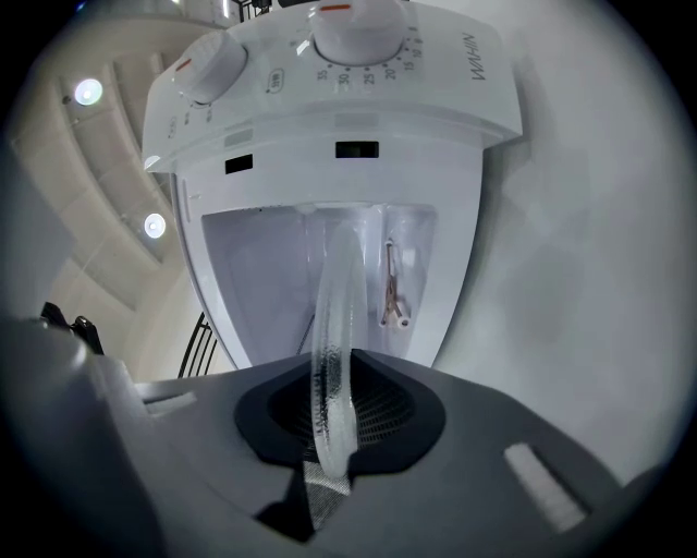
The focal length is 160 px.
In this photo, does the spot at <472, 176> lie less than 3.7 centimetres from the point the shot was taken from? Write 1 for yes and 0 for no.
0
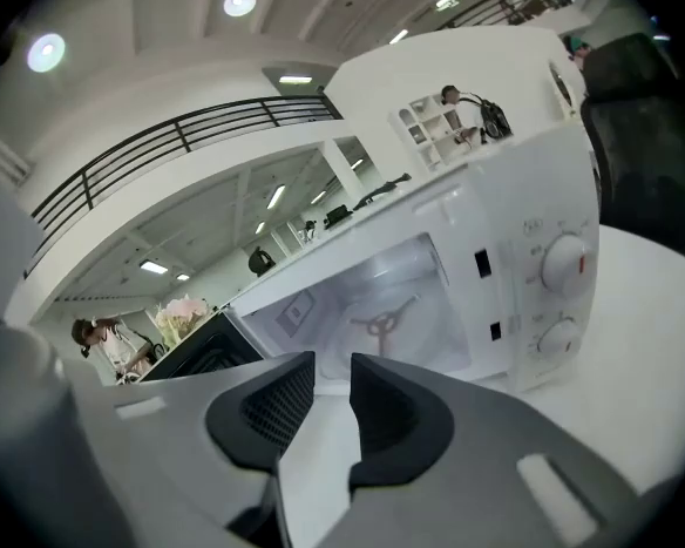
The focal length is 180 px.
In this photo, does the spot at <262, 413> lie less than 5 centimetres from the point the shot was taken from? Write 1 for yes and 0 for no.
0
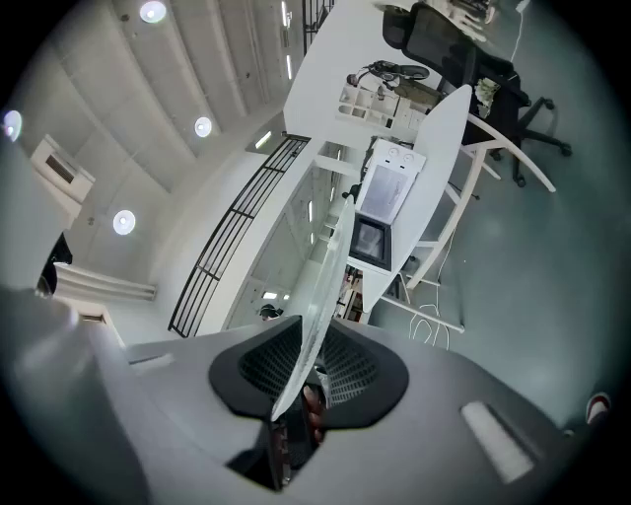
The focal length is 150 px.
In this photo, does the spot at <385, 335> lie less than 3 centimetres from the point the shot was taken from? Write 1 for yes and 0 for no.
0
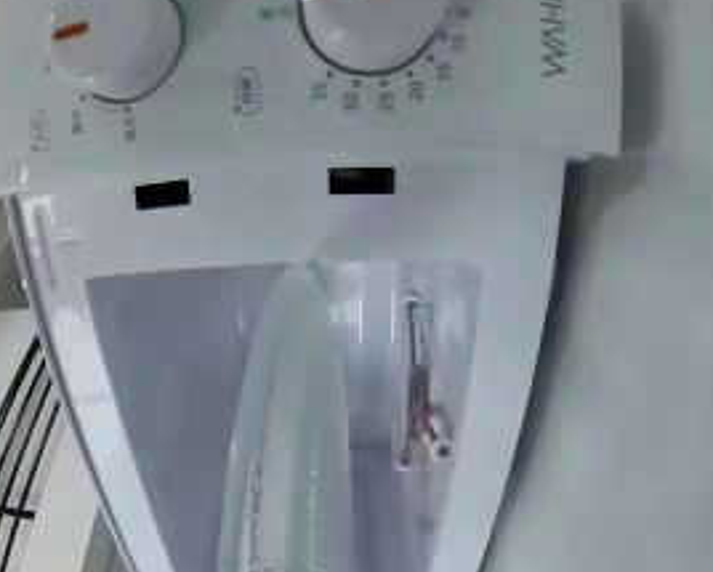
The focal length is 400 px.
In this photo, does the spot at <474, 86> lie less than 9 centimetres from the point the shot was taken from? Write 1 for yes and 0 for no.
0
